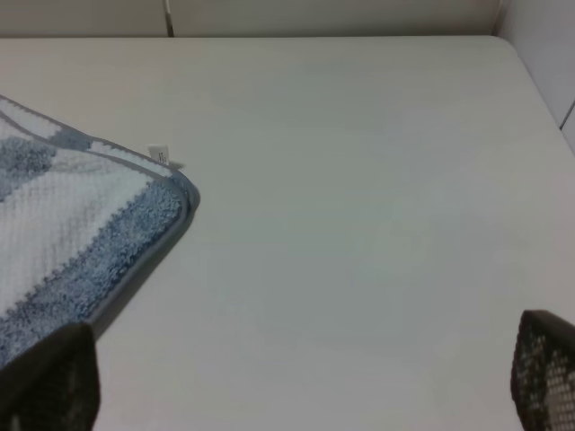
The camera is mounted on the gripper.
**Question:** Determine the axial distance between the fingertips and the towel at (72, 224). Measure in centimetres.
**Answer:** 32.1 centimetres

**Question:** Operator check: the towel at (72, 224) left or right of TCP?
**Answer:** Left

